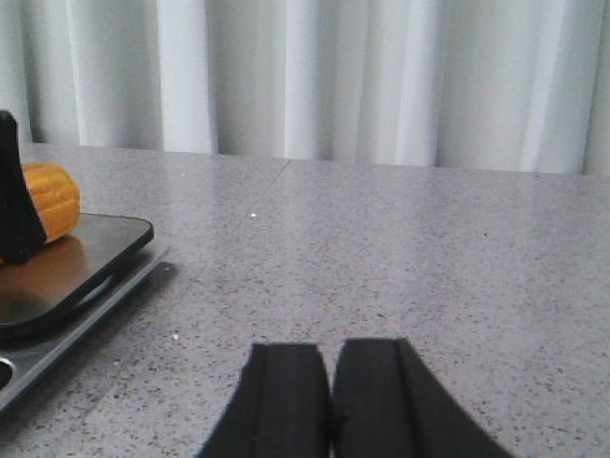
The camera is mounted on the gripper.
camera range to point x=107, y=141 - 776 millimeters.
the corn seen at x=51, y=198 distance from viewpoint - 356 millimeters.
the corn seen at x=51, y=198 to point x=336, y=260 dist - 194 millimeters.
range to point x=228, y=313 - 371 millimeters.
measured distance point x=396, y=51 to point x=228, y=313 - 426 millimeters.
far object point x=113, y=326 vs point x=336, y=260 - Point x=336, y=260.
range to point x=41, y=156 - 722 millimeters.
